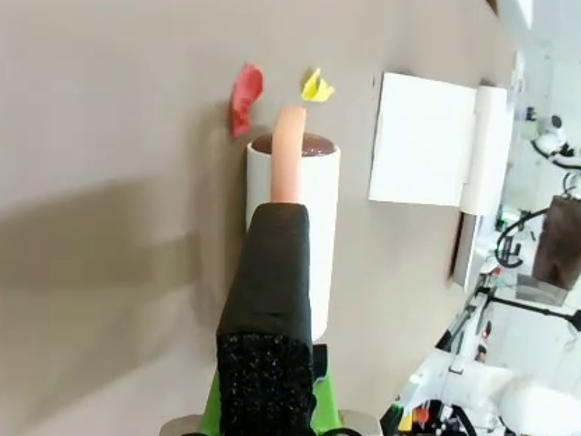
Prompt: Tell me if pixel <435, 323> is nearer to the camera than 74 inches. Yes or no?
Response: Yes

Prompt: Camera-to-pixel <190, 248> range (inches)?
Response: Pixel <190, 248> is at a depth of 9.0 inches.

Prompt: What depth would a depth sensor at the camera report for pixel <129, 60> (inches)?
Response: Seen from the camera, pixel <129, 60> lies at a depth of 6.8 inches.

